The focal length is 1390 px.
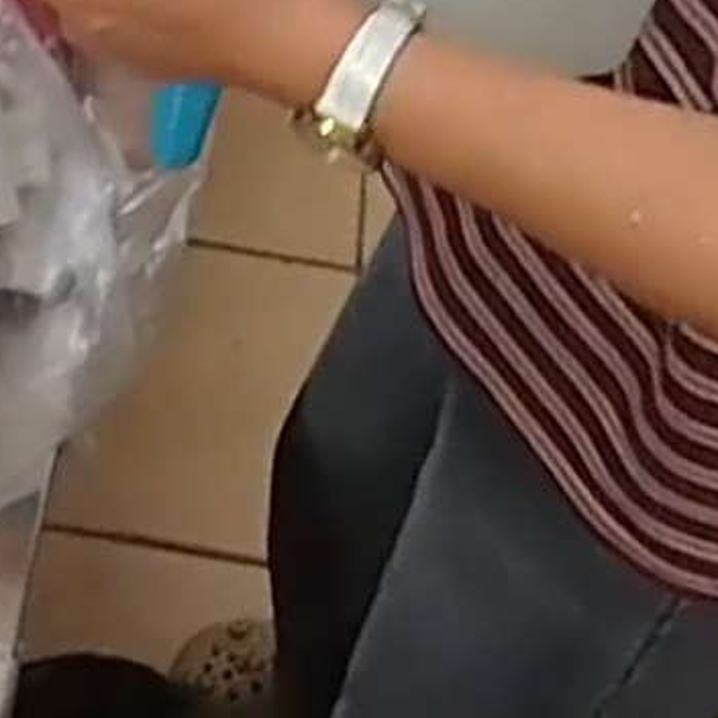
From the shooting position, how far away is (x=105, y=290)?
1.739 ft

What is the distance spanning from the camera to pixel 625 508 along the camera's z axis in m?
0.563

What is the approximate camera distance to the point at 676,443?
1.734ft

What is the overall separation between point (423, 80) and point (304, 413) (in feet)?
1.915

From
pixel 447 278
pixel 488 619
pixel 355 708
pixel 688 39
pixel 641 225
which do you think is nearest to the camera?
pixel 641 225

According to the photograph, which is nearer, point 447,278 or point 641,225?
point 641,225

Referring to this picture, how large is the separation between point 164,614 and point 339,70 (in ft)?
4.134

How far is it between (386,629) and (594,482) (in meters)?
0.222

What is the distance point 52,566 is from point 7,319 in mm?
1119

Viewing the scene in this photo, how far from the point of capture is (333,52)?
392mm

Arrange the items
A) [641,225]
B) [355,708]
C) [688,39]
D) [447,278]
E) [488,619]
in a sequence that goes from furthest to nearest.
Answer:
[355,708] → [488,619] → [447,278] → [688,39] → [641,225]

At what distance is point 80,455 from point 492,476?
1.037m

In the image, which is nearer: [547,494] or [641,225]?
[641,225]

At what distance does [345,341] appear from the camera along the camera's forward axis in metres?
0.917

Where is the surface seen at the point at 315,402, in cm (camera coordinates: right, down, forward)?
(-3.0, 2.9, 94.9)

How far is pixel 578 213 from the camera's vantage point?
1.271ft

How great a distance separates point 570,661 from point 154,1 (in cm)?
38.2

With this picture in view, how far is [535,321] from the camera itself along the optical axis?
1.842ft

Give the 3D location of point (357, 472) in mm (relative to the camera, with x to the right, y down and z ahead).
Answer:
(-3, 74, 952)

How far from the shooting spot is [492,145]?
0.390m

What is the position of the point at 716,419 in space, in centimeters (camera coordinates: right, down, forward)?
(12.3, 1.9, 51.8)

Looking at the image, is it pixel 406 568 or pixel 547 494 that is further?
pixel 406 568

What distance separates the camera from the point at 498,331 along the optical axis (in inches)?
22.72
